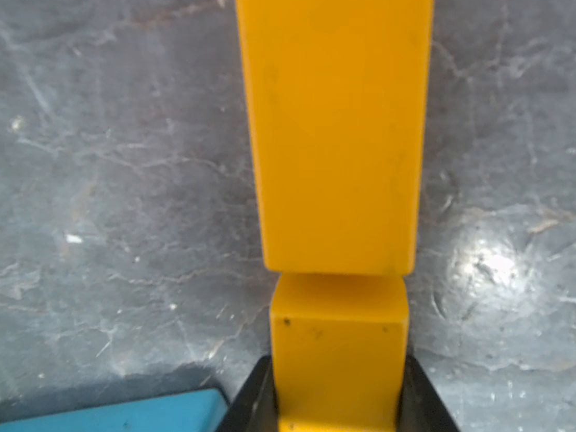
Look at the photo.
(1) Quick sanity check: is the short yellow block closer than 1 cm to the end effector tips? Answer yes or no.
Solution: No.
